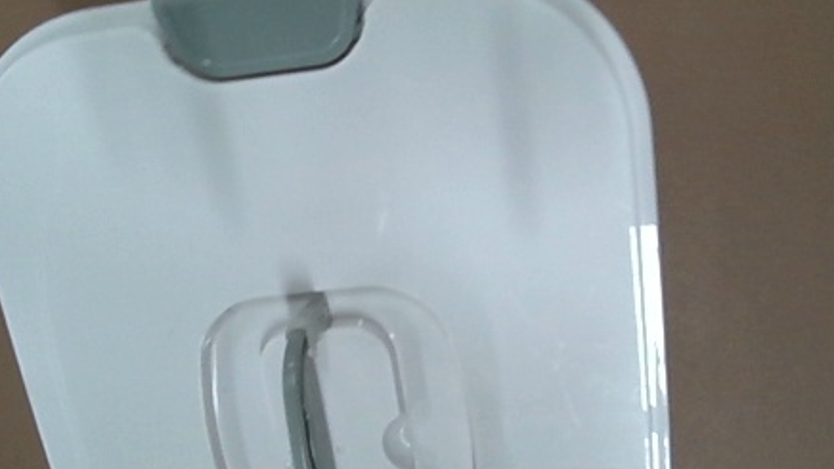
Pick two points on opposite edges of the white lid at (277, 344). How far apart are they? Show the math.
True span: about 24.2 cm
Opposite edges: (20, 361), (661, 320)
Apparent span = sqrt((661 - 20)^2 + (361 - 320)^2) = 642 px
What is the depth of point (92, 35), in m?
0.236
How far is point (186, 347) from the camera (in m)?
0.277
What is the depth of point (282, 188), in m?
0.248
